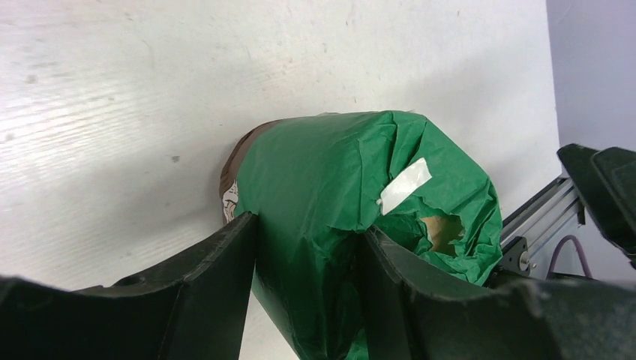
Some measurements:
Input: Compute the depth of the surface at <76, 160> in camera coordinates. Report lengths in centimetres.
Output: 19.4 cm.
Input: Compute the depth of the surface at <86, 142> in camera coordinates. Report lengths in centimetres.
Output: 19.6 cm.
Input: Compute the depth of the surface at <537, 33> in camera coordinates. Report lengths in centimetres.
Output: 47.3 cm.
